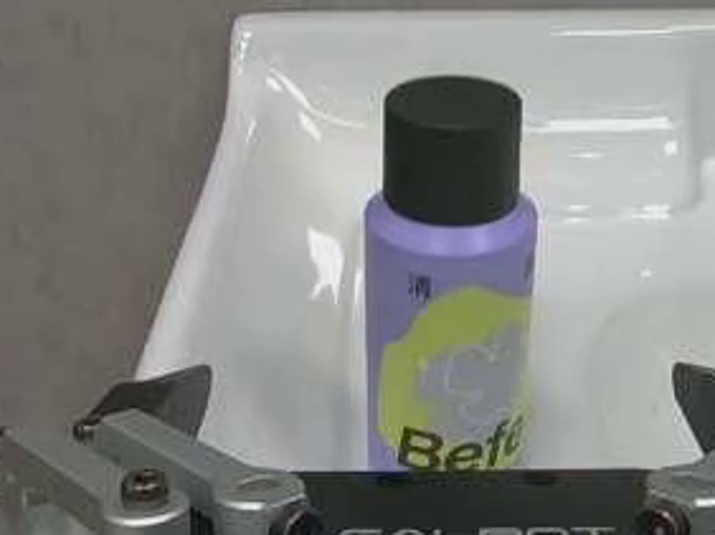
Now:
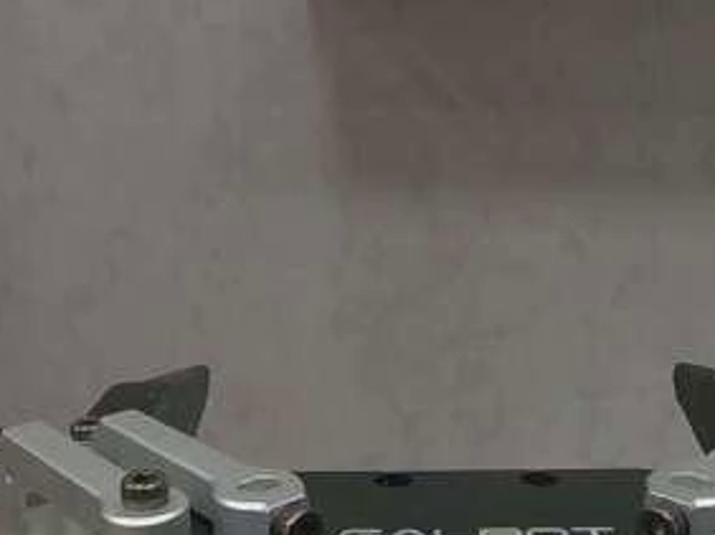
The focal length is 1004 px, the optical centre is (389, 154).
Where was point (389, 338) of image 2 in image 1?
out of view
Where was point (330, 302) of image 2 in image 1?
out of view
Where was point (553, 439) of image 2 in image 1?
out of view
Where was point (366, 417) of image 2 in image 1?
out of view
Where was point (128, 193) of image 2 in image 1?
out of view
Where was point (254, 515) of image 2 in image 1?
moved
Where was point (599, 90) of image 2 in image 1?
out of view
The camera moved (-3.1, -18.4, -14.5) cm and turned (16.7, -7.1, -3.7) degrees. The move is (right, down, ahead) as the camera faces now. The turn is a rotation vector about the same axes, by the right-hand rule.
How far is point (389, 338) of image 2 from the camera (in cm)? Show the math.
Match in image 1: out of view, so can't triangulate
Depth by eye ≈ 60.7 cm
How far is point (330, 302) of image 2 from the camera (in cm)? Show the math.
Match in image 1: out of view, so can't triangulate
Depth by eye ≈ 60.9 cm
